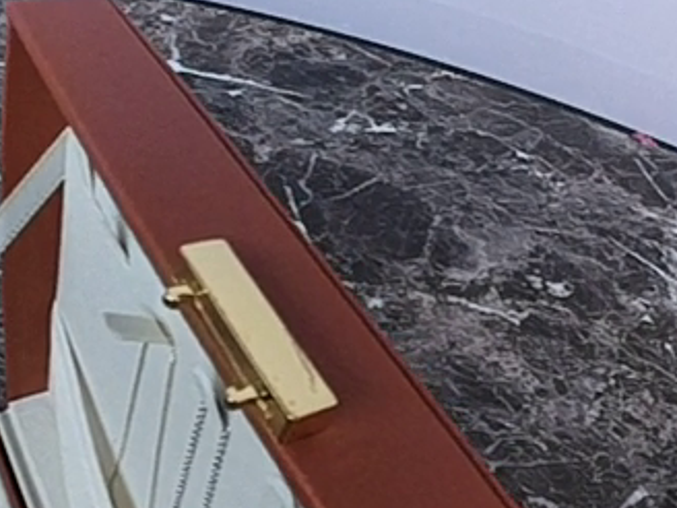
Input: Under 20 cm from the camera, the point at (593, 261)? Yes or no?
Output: no
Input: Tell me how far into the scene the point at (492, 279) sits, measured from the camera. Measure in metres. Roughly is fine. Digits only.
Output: 0.40
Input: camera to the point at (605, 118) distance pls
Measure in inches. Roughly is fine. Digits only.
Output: 21
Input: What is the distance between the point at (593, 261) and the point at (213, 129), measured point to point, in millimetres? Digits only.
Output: 331
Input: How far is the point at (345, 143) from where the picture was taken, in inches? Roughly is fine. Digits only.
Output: 18
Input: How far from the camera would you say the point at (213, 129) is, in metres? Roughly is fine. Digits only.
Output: 0.14
